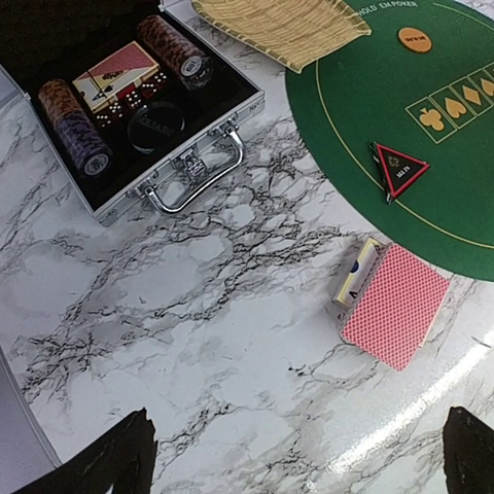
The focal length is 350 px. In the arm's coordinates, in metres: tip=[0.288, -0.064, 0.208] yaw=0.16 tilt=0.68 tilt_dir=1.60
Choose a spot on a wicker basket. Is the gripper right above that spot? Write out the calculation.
Wicker basket: pixel (295, 31)
Going straight down, the gripper lands at: (274, 373)
Offset right in the picture: about 0.023 m
Offset up in the picture: about 0.384 m
Picture right, in the arm's axes = (cos(yaw), sin(yaw)) = (cos(0.16), sin(0.16)) = (0.987, 0.159)
Picture up, in the arm's axes = (-sin(yaw), cos(yaw)) = (-0.159, 0.987)
Move = offset right * picture right + offset up * picture up = 0.023 * (0.987, 0.159) + 0.384 * (-0.159, 0.987) = (-0.038, 0.383) m
Goal = tip + move = (0.288, -0.064) + (-0.038, 0.383) = (0.250, 0.319) m
Length of the move = sqrt((-0.038)^2 + 0.383^2) = 0.385 m
Lined up (within 0.02 m)? 0.385 >= 0.02, so no
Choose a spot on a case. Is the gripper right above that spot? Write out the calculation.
Case: pixel (216, 108)
Going straight down, the gripper lands at: (274, 373)
Offset right in the picture: about -0.058 m
Offset up in the picture: about 0.242 m
Picture right, in the arm's axes = (cos(yaw), sin(yaw)) = (cos(0.16), sin(0.16)) = (0.987, 0.159)
Picture up, in the arm's axes = (-sin(yaw), cos(yaw)) = (-0.159, 0.987)
Move = offset right * picture right + offset up * picture up = -0.058 * (0.987, 0.159) + 0.242 * (-0.159, 0.987) = (-0.096, 0.230) m
Goal = tip + move = (0.288, -0.064) + (-0.096, 0.230) = (0.192, 0.166) m
Length of the move = sqrt((-0.096)^2 + 0.230^2) = 0.249 m
Lined up (within 0.02 m)? 0.249 >= 0.02, so no
